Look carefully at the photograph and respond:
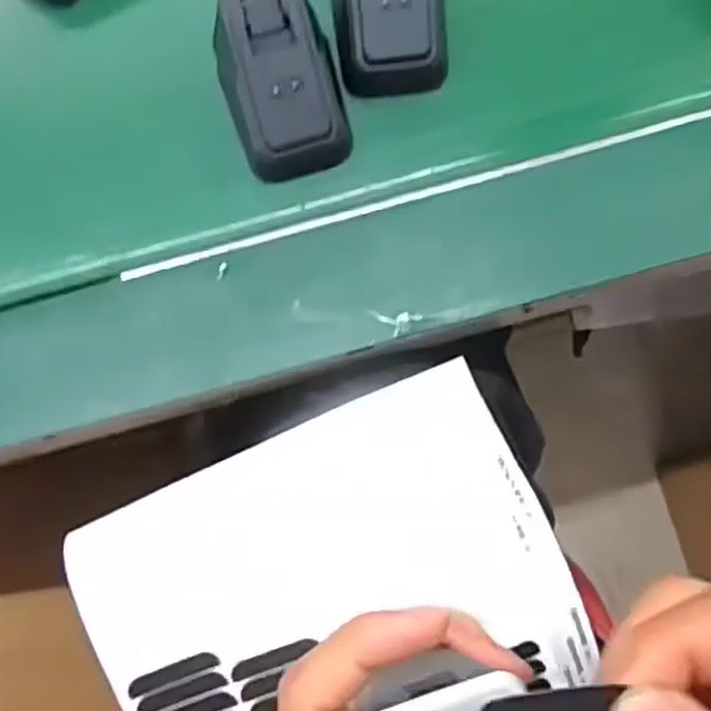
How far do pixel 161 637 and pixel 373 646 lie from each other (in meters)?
0.130

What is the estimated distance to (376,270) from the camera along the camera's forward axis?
11.26 inches

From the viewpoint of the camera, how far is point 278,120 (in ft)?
0.911

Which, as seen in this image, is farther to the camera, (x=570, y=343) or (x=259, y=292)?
(x=570, y=343)

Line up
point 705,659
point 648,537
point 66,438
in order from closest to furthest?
point 705,659 < point 66,438 < point 648,537

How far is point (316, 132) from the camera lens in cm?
28.0

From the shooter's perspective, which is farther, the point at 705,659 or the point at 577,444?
the point at 577,444

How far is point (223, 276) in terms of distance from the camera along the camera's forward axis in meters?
0.285

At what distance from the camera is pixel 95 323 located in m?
0.289

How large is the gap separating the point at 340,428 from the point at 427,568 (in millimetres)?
65

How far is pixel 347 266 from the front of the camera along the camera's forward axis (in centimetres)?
28.6

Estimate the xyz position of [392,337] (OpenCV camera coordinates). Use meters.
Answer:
(0.013, -0.007, 0.284)

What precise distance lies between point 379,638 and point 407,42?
0.699 feet

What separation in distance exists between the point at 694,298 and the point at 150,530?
2.839 feet

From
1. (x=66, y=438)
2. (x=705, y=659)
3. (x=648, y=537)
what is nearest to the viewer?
(x=705, y=659)

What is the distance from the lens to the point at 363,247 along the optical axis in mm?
287

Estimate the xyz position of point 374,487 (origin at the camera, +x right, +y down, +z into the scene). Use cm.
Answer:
(0.7, 5.2, 29.4)

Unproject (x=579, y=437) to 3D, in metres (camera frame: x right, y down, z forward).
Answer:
(0.293, 0.108, 1.001)

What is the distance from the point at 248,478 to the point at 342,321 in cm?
7.1

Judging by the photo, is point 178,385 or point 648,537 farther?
point 648,537

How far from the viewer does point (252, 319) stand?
0.929ft

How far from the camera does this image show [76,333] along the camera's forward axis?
290 millimetres

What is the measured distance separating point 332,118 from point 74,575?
0.199m
